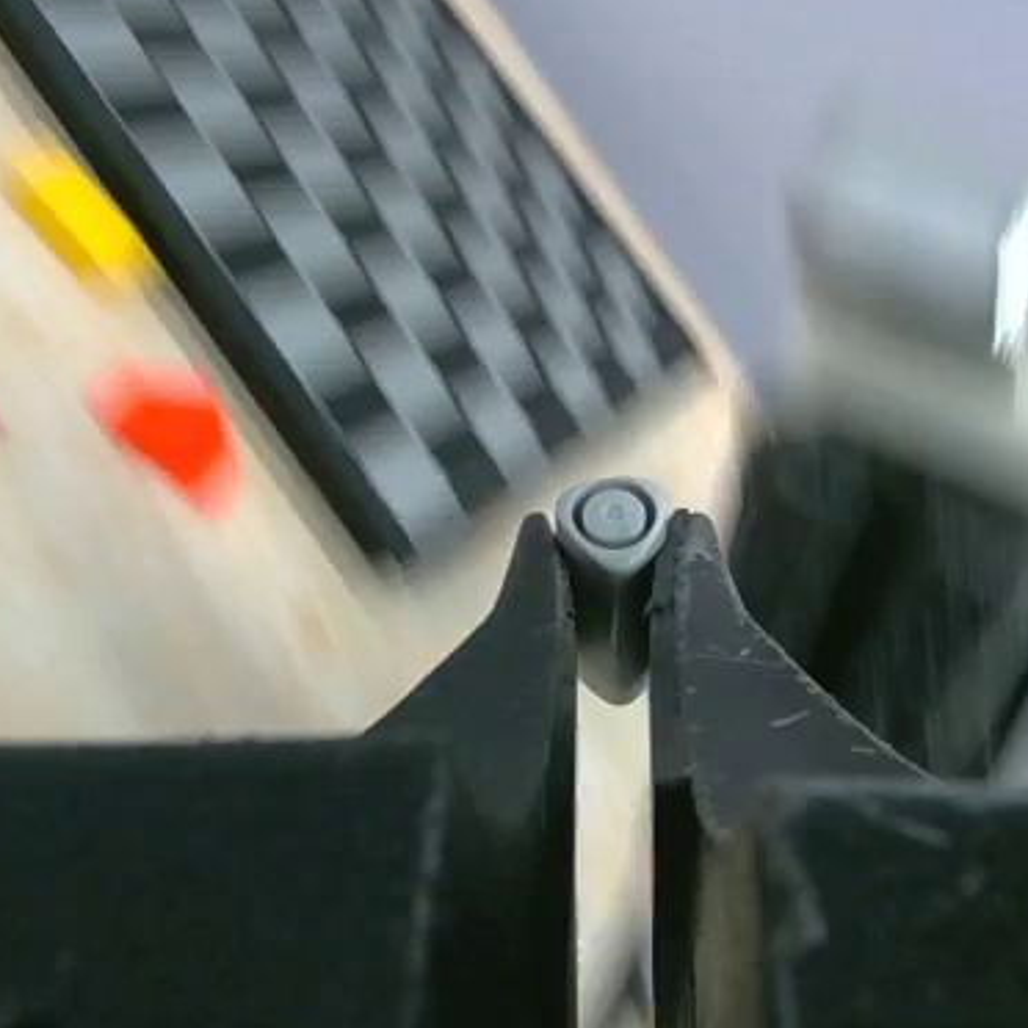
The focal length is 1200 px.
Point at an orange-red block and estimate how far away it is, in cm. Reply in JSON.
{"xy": [167, 424], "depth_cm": 40.2}
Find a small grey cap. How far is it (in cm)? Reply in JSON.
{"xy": [617, 526], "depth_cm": 13.4}
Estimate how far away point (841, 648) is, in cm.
22.4
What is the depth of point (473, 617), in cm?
47.9
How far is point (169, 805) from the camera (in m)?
0.035
